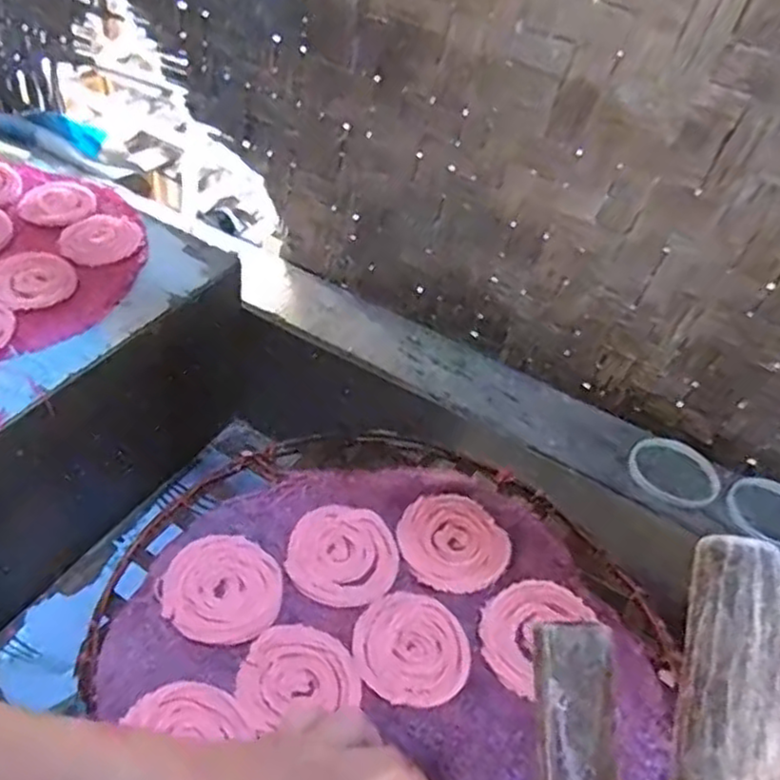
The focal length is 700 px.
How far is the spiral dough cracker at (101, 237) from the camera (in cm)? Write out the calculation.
Edges: (58, 248), (143, 231)
True size ≈ 8.8 cm
Apparent size = √((143 - 58)² + (248 - 231)²) = 87 px
Depth = focal length · true size / apparent size = 700 · 8.8 / 87 = 70.8 cm
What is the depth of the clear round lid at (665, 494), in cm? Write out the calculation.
Edges: (629, 450), (719, 495)
True size ≈ 10.6 cm
Apparent size = √((719 - 629)² + (495 - 450)²) = 101 px
Depth = focal length · true size / apparent size = 700 · 10.6 / 101 = 73.5 cm
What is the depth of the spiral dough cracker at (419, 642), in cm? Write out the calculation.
Edges: (351, 649), (470, 649)
True size ≈ 8.0 cm
Apparent size = 470 - 351 = 119 px
Depth = focal length · true size / apparent size = 700 · 8.0 / 119 = 47.1 cm
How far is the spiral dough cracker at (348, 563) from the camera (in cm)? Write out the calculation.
Edges: (284, 563), (399, 562)
True size ≈ 8.6 cm
Apparent size = √((399 - 284)² + (563 - 562)²) = 115 px
Depth = focal length · true size / apparent size = 700 · 8.6 / 115 = 52.3 cm
